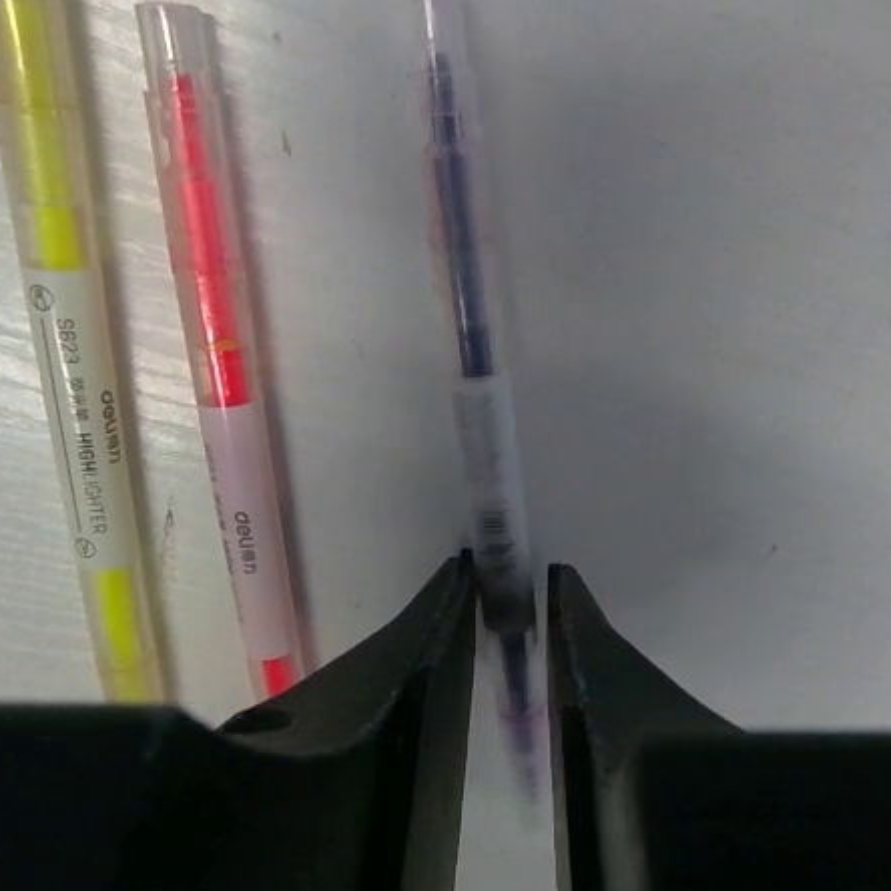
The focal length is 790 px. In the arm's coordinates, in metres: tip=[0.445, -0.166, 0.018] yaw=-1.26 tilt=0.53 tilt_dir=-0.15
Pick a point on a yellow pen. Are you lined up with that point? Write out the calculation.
Yellow pen: at (23, 29)
Where the gripper would land: (510, 569)
Gap right in the image ≈ -0.063 m
Gap up in the image ≈ 0.089 m
Image right, in the arm's axes = (cos(yaw), sin(yaw)) = (cos(-1.26), sin(-1.26)) = (0.306, -0.952)
Image up, in the arm's axes = (-sin(yaw), cos(yaw)) = (0.952, 0.306)
Move = gap right × image right + gap up × image up = -0.063 × (0.306, -0.952) + 0.089 × (0.952, 0.306) = (0.065, 0.087) m
Target = tip + move = (0.445, -0.166) + (0.065, 0.087) = (0.510, -0.079) m
Distance to move = √(0.065² + 0.087²) = 0.109 m
Lined up (within 0.02 m)? 0.109 ≥ 0.02, so no
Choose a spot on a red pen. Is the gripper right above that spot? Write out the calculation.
Red pen: at (183, 97)
Where the gripper would land: (510, 569)
Gap right in the image ≈ -0.045 m
Gap up in the image ≈ 0.082 m
Image right, in the arm's axes = (cos(yaw), sin(yaw)) = (cos(-1.26), sin(-1.26)) = (0.306, -0.952)
Image up, in the arm's axes = (-sin(yaw), cos(yaw)) = (0.952, 0.306)
Move = gap right × image right + gap up × image up = -0.045 × (0.306, -0.952) + 0.082 × (0.952, 0.306) = (0.064, 0.068) m
Target = tip + move = (0.445, -0.166) + (0.064, 0.068) = (0.509, -0.098) m
Distance to move = √(0.064² + 0.068²) = 0.093 m
Lined up (within 0.02 m)? 0.093 ≥ 0.02, so no
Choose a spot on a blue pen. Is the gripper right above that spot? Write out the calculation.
Blue pen: at (460, 237)
Where the gripper would land: (510, 569)
Gap right in the image ≈ -0.007 m
Gap up in the image ≈ 0.062 m
Image right, in the arm's axes = (cos(yaw), sin(yaw)) = (cos(-1.26), sin(-1.26)) = (0.306, -0.952)
Image up, in the arm's axes = (-sin(yaw), cos(yaw)) = (0.952, 0.306)
Move = gap right × image right + gap up × image up = -0.007 × (0.306, -0.952) + 0.062 × (0.952, 0.306) = (0.057, 0.026) m
Target = tip + move = (0.445, -0.166) + (0.057, 0.026) = (0.502, -0.140) m
Distance to move = √(0.057² + 0.026²) = 0.063 m
Lined up (within 0.02 m)? 0.063 ≥ 0.02, so no
